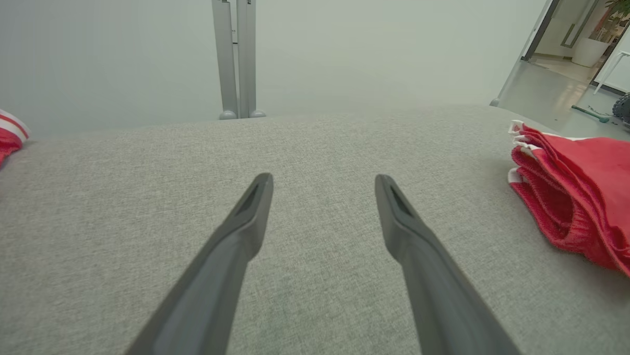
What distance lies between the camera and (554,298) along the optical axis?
0.537 ft

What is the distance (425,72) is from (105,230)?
833 millimetres

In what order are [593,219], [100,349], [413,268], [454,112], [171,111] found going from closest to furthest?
1. [413,268]
2. [100,349]
3. [593,219]
4. [454,112]
5. [171,111]

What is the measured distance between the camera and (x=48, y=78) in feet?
1.416

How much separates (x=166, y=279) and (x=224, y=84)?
515mm

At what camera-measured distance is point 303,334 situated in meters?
0.129

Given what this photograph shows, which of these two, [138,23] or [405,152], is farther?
[138,23]

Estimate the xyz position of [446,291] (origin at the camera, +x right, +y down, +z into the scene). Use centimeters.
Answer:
(3.2, 2.8, 6.2)

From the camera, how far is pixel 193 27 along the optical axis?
0.476 m

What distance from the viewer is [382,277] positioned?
159mm

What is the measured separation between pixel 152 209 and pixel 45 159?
13.1 cm

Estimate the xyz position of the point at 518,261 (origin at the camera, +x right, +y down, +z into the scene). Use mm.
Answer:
(148, 61, 182)

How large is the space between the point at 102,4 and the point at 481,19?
924 mm

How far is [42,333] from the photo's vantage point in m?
0.113

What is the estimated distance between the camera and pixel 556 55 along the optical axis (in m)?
3.402

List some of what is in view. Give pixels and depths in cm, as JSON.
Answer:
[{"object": "garment", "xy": [592, 198], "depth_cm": 18.3}]

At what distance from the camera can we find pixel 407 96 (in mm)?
784

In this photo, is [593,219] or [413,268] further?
[593,219]
